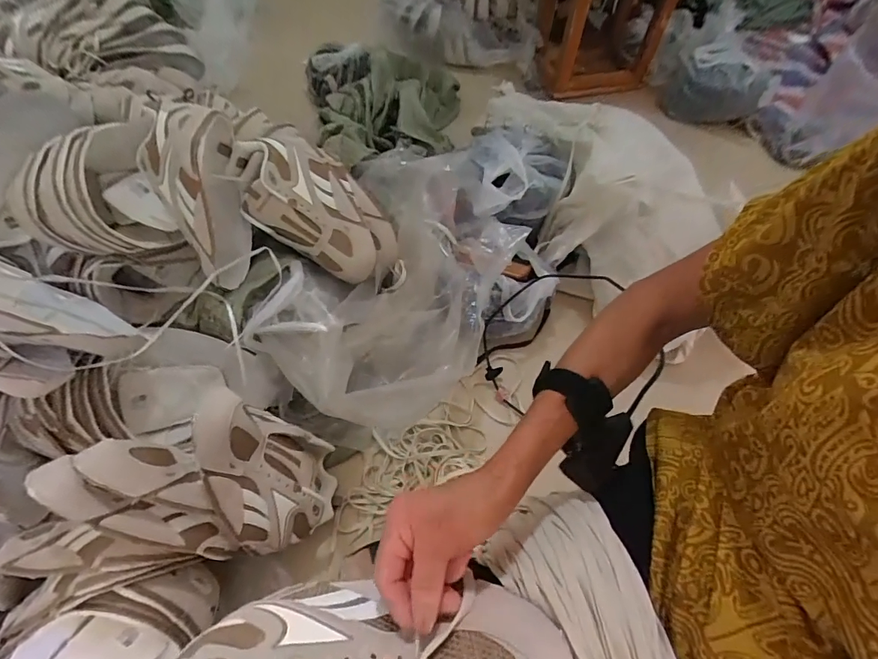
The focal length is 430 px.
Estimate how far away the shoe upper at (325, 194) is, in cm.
73.4
